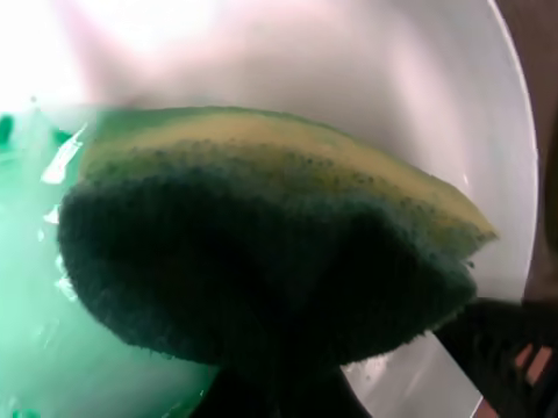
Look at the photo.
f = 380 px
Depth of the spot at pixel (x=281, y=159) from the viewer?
0.091 meters

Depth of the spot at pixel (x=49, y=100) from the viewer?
0.076 meters

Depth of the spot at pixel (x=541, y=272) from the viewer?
0.167 meters

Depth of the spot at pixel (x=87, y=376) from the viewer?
0.095 meters

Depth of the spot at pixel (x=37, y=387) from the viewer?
0.090 meters

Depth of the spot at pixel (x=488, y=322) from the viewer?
0.119 meters

